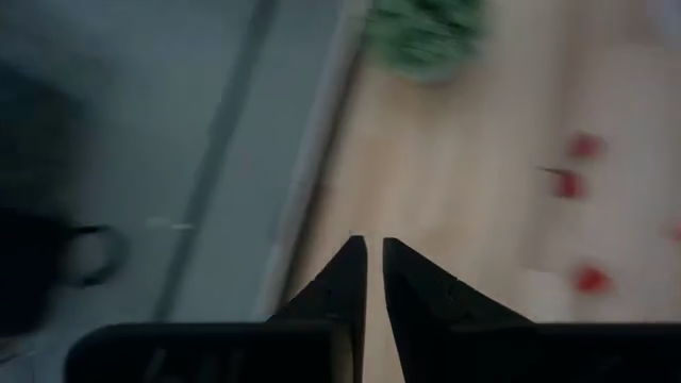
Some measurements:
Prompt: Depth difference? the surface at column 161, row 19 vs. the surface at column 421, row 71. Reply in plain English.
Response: Something like 5.8 feet.

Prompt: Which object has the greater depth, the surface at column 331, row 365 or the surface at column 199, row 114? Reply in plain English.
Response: I think the surface at column 199, row 114.

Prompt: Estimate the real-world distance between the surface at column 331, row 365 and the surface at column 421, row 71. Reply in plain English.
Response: About 1.2 feet.

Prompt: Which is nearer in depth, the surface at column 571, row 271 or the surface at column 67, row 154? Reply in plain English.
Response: That would be the surface at column 571, row 271.

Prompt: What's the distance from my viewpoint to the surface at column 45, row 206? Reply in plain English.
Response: The surface at column 45, row 206 sits about 6.7 feet away.

